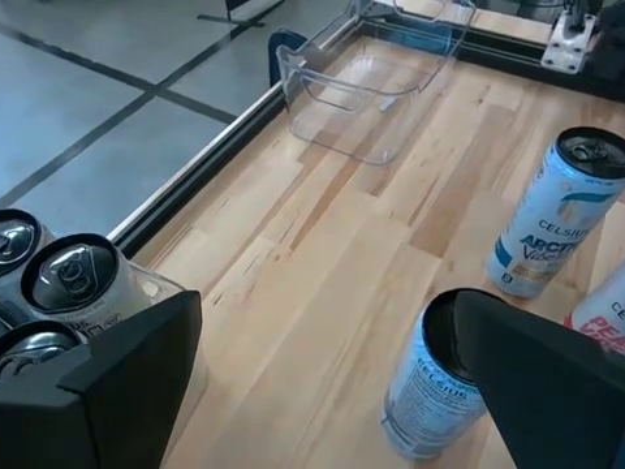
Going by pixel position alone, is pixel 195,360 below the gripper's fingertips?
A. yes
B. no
A
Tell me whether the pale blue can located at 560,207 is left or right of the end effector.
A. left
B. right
B
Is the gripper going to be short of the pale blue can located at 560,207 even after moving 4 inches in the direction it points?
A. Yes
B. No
A
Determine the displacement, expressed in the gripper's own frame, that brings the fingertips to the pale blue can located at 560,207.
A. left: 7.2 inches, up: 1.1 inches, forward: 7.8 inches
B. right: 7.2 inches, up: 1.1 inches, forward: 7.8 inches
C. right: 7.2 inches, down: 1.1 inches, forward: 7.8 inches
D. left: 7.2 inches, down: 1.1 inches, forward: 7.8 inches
C
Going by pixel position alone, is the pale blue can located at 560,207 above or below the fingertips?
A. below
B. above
B
